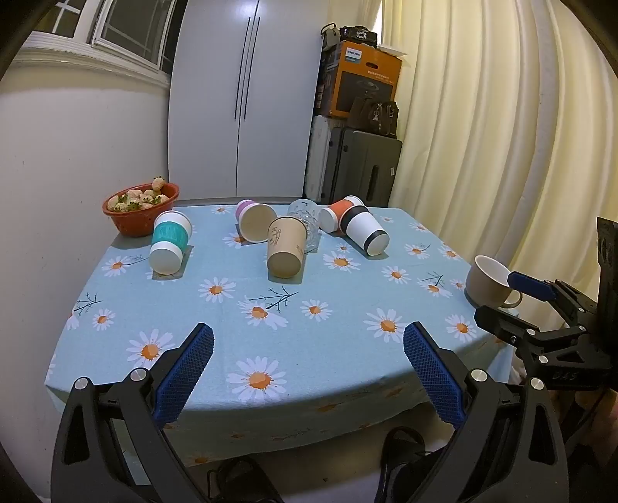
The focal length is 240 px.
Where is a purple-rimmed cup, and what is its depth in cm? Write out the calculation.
Pixel: (254, 221)
Opposite edges: (247, 241), (259, 203)
Apparent span = √((259 − 247)² + (241 − 203)²) = 40 px
Actual span ≈ 7.4 cm
Distance from the camera = focal length × actual span / apparent span = 240 × 7.4 / 40 = 44.4 cm
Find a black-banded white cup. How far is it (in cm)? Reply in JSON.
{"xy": [367, 231], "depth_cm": 44.4}
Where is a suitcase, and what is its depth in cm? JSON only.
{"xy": [363, 170], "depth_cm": 127.1}
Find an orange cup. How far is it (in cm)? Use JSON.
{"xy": [338, 214], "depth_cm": 49.2}
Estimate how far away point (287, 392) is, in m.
0.213
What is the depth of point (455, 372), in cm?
6.9
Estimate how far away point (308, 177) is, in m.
1.730
